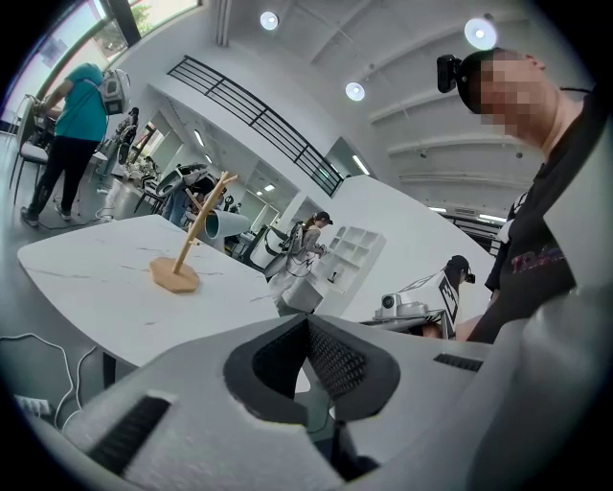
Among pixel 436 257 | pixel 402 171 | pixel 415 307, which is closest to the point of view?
pixel 415 307

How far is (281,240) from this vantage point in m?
2.917

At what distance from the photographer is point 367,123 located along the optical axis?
3.663 metres

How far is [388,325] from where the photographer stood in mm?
139

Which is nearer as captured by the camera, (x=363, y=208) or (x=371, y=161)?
(x=363, y=208)

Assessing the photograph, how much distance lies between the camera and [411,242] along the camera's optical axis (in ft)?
6.335

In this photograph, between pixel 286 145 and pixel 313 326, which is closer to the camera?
pixel 313 326

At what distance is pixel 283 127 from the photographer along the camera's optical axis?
124.08 inches

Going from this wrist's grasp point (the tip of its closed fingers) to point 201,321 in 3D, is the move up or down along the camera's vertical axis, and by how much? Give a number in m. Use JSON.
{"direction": "down", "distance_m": 0.129}

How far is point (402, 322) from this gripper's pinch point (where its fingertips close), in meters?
0.107

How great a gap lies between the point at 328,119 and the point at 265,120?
1791 millimetres

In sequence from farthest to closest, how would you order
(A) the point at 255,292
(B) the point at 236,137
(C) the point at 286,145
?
(C) the point at 286,145
(B) the point at 236,137
(A) the point at 255,292

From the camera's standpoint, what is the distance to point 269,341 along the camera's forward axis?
0.218 ft

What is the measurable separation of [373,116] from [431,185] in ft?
10.643

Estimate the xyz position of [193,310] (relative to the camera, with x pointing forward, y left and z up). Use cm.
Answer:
(28.4, 27.6, -16.3)

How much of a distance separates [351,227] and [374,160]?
3.283 meters

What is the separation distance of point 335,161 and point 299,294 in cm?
386.1

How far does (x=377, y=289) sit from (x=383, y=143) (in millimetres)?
4996

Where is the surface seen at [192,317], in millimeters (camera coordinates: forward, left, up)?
(260, 263, -170)

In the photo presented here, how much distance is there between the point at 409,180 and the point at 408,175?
0.643 ft

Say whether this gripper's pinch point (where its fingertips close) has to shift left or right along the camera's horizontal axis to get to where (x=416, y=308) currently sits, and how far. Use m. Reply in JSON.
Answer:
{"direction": "right", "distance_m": 0.118}

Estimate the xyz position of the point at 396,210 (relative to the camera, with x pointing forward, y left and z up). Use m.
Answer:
(2.394, -1.649, 0.616)

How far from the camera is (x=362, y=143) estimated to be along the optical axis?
3896 mm

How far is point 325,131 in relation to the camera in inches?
139.81

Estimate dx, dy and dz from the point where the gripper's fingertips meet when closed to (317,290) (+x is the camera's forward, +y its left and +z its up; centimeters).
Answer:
(223.8, -17.4, -72.0)

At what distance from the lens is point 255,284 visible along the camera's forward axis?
0.664 meters

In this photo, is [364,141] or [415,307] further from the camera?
[364,141]
